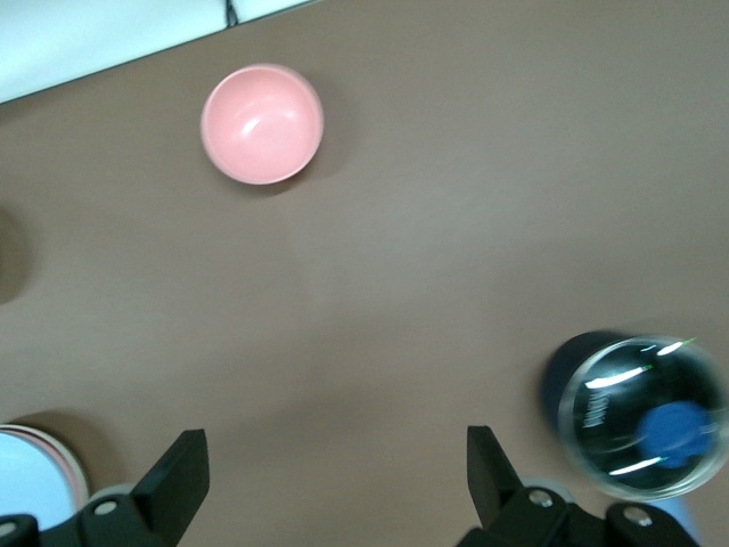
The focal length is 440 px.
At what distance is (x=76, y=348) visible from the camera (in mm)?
570

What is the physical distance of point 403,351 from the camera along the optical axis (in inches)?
22.00

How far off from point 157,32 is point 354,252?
14.74 inches

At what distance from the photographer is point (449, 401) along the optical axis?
55.8 cm

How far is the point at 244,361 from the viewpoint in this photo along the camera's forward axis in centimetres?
56.4

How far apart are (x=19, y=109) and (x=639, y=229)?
2.649 feet

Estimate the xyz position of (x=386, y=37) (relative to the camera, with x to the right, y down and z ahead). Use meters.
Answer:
(0.024, -0.300, 0.552)

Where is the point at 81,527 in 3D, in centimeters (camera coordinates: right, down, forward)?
(-6.4, 5.7, 9.8)

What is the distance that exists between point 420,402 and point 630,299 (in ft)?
0.963

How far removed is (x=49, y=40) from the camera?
539 mm

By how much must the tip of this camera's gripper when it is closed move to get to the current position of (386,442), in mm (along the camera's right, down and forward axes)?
(35, 154, 397)

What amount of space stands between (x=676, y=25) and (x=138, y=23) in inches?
26.28

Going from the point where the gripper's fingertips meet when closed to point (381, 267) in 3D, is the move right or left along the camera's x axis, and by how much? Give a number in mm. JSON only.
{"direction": "right", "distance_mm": 28}

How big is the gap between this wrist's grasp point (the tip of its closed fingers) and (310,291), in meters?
0.404

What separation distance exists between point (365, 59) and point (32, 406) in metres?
0.622

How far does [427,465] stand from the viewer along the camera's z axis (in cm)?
56.0

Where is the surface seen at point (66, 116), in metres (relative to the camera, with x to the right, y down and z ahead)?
(-0.390, -0.205, 0.565)

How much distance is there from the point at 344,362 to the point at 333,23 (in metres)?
0.431

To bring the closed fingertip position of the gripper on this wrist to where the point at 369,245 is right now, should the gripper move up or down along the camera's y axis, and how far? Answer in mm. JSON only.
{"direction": "up", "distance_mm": 97}

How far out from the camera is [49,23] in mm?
528

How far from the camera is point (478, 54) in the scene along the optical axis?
1.800ft

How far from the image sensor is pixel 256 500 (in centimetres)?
56.5
